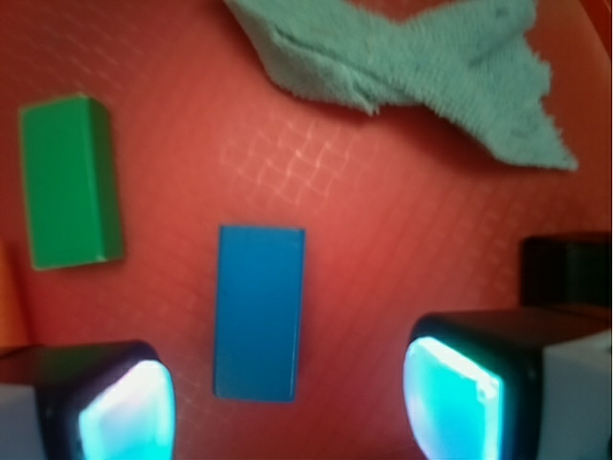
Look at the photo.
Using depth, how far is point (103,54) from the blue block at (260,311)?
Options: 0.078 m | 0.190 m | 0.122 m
0.122 m
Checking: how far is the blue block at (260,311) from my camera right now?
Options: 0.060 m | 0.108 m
0.108 m
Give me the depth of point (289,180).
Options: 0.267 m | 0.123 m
0.123 m
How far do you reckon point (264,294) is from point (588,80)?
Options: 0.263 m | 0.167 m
0.167 m
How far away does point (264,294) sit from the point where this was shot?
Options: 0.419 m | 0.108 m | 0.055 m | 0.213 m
0.108 m
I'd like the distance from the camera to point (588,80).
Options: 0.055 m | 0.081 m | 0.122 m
0.122 m
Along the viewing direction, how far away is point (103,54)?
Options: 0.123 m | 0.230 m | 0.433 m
0.123 m
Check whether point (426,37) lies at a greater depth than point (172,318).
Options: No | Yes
No
